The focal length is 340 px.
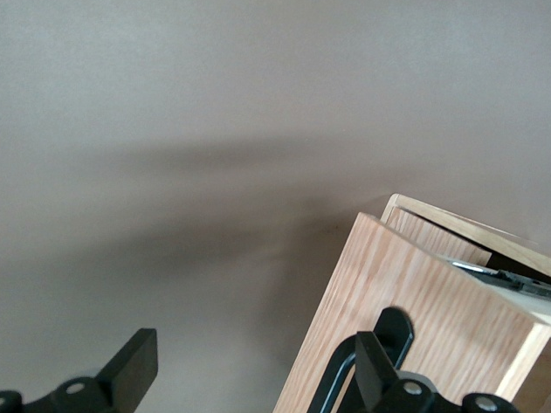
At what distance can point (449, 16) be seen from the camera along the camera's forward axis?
426 millimetres

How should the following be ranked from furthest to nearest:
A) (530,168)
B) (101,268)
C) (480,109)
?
1. (530,168)
2. (480,109)
3. (101,268)

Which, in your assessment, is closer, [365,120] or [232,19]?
[232,19]

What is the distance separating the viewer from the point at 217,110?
37.3cm

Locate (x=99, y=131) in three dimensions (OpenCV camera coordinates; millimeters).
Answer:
(-177, -76, 342)

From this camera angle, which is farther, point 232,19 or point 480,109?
point 480,109

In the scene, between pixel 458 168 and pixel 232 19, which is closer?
pixel 232 19

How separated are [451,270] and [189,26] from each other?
322mm

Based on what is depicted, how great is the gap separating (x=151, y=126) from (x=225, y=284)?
0.215 meters

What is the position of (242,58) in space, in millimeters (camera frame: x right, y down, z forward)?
(-36, -159, 365)

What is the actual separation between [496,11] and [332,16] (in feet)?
0.791

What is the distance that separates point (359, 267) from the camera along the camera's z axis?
0.258 meters

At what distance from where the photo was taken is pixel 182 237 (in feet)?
1.327

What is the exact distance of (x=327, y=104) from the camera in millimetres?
413

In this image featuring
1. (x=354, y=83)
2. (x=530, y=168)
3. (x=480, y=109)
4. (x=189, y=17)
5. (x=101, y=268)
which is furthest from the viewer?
(x=530, y=168)

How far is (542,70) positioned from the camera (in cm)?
50.3

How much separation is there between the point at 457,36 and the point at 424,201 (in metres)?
0.227

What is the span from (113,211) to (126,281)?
0.087 meters

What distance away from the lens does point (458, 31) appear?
437 millimetres

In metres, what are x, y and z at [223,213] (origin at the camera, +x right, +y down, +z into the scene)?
(-0.062, 0.009, 0.412)

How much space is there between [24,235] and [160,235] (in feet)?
0.432

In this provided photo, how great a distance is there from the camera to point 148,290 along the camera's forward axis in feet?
1.345

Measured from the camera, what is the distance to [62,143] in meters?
0.334
